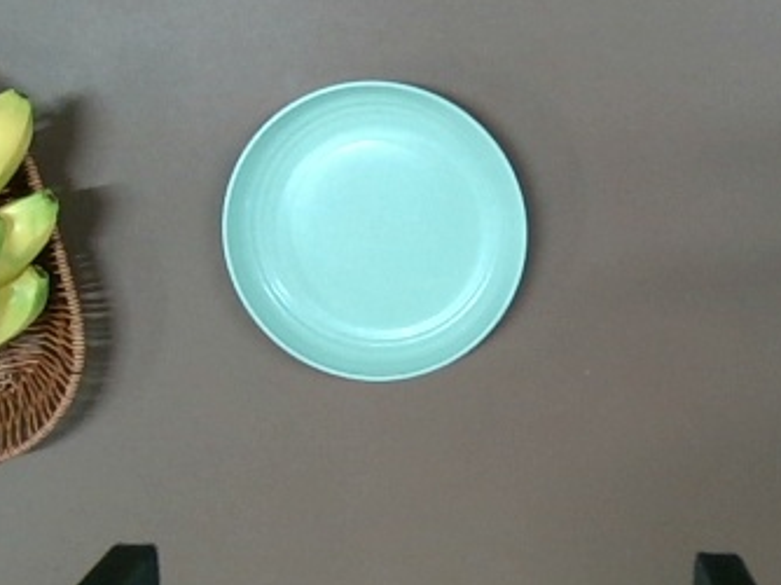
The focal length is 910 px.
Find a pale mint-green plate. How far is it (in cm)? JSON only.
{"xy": [375, 230], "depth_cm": 60.8}
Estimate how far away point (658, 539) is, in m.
0.663
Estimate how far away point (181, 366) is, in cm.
63.4
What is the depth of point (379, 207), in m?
0.605
